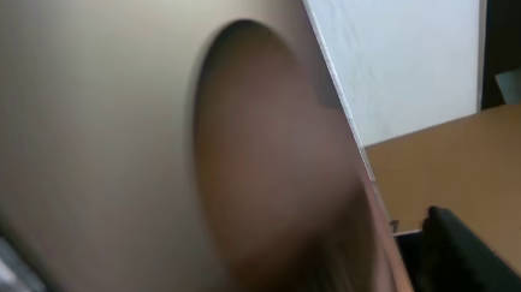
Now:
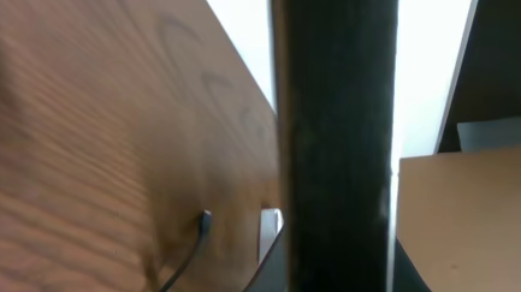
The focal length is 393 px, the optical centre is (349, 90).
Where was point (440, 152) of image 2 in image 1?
[484, 108]
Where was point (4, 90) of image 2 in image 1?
out of view
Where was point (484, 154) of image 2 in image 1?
out of view
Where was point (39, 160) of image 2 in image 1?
out of view
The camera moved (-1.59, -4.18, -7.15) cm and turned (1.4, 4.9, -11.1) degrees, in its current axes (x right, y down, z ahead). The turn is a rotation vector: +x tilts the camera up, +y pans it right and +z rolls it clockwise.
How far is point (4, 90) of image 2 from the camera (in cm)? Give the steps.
Match in image 1: out of view, so can't triangulate
Depth ≈ 21.2 cm
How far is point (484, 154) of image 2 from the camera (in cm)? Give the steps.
Match in image 1: out of view, so can't triangulate
Depth ≈ 105.2 cm
